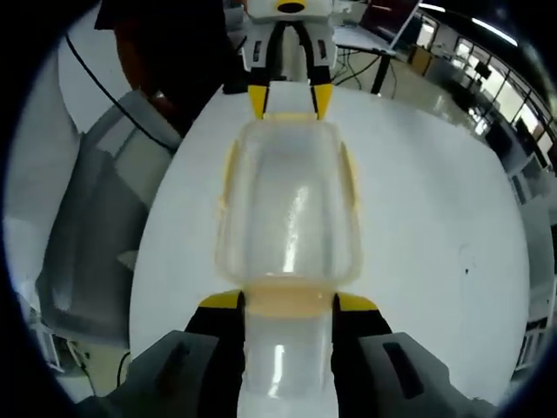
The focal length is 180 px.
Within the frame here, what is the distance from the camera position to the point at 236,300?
0.297 ft

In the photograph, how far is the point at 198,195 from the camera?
0.268 m

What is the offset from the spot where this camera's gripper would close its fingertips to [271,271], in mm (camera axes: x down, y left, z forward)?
(15, 28, 84)

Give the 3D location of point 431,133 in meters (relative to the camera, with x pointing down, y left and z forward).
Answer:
(-0.218, -0.403, 0.360)

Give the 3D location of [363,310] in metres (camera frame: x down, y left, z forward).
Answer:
(0.049, -0.039, 0.078)

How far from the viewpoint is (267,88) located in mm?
168

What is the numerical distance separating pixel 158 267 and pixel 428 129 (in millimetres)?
690

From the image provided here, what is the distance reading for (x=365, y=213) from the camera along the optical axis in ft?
0.838

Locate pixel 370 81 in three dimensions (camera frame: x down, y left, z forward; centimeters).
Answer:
(-59.5, -38.3, 61.9)

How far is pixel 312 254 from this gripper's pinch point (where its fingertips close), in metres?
0.104

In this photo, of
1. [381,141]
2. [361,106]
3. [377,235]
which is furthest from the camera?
[361,106]

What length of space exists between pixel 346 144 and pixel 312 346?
1.078ft

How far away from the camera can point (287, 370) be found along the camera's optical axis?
0.546 ft

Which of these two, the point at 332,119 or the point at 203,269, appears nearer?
the point at 203,269

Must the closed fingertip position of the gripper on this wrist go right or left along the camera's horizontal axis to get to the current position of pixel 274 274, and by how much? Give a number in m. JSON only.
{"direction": "left", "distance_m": 0.025}

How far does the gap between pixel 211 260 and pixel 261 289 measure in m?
0.135

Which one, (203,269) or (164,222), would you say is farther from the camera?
(164,222)

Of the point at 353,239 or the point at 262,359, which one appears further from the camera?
the point at 353,239

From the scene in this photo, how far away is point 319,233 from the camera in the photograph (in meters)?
0.239

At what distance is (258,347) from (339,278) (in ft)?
0.448

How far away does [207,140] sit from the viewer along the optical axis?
0.322 m

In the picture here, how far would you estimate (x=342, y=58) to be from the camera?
60.5 cm

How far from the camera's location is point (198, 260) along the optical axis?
8.88 inches

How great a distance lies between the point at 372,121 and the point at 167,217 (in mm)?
455

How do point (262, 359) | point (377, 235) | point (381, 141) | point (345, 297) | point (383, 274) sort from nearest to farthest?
point (345, 297) < point (262, 359) < point (383, 274) < point (377, 235) < point (381, 141)

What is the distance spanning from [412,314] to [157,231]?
1.336ft

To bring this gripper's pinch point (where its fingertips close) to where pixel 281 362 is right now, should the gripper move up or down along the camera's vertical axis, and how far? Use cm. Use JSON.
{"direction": "down", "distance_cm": 12.9}
